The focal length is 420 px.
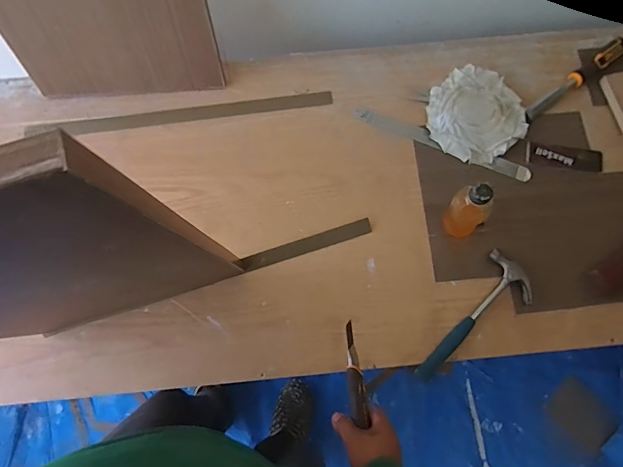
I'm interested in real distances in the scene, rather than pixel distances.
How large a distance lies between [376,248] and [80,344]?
1.725 feet

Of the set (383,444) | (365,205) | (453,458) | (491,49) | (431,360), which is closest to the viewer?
(383,444)

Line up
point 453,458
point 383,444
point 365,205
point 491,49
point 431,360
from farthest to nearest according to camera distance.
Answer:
point 453,458 > point 491,49 > point 365,205 > point 431,360 > point 383,444

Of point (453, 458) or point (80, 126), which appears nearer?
point (80, 126)

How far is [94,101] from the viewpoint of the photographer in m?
0.797

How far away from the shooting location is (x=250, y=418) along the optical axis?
1.197m

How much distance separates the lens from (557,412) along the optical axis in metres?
1.203

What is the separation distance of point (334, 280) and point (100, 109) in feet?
1.788

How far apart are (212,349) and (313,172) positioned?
0.355m

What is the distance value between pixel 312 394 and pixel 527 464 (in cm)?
63.0

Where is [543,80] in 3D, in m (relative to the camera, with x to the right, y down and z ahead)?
(0.439, -0.290, 0.798)

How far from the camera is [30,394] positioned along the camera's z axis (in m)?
0.692

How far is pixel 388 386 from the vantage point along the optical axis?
49.06 inches

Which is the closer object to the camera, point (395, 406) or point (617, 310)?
point (617, 310)

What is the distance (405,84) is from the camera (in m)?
0.797

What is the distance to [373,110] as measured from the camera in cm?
79.2

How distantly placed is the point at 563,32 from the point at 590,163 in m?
0.291

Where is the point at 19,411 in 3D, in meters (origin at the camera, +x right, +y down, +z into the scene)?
(-0.860, 0.525, 1.240)

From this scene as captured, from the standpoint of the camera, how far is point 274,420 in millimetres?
1197

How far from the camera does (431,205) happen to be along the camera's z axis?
29.33 inches

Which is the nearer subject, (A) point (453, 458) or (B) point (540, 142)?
(B) point (540, 142)

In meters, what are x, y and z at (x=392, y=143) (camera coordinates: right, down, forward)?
(0.149, -0.168, 0.782)

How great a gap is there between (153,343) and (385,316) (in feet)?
1.289
